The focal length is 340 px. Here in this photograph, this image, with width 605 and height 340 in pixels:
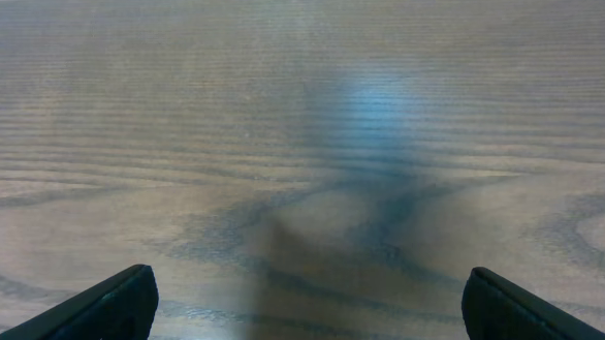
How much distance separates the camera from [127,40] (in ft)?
0.880

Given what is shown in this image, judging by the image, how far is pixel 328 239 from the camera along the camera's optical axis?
0.645 feet

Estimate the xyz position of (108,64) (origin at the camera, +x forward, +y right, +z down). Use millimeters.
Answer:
(259, -151, -82)

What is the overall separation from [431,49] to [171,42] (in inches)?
7.91

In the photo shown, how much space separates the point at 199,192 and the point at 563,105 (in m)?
0.249

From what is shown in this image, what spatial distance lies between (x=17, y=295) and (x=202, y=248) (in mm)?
109

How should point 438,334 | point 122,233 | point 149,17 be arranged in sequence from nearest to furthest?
point 438,334, point 122,233, point 149,17

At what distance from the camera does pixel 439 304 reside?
179mm

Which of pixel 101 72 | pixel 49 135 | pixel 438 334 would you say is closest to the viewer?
pixel 438 334

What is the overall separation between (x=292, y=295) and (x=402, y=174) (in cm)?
9.8

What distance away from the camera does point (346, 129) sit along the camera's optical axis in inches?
8.83

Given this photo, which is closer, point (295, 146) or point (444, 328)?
point (444, 328)

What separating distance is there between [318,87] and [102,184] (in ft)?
0.521

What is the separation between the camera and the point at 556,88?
22.8cm

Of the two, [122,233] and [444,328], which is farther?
[122,233]

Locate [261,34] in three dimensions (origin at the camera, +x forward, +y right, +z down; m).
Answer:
(0.263, -0.032, -0.107)

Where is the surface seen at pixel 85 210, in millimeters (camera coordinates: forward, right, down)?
(213, -138, 25)

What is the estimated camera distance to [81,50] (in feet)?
0.878

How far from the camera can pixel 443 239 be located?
0.631ft

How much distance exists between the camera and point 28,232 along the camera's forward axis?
20.9 centimetres

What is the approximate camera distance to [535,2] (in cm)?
26.0

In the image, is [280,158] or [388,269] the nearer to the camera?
[388,269]

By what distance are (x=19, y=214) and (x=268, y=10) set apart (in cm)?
22.8
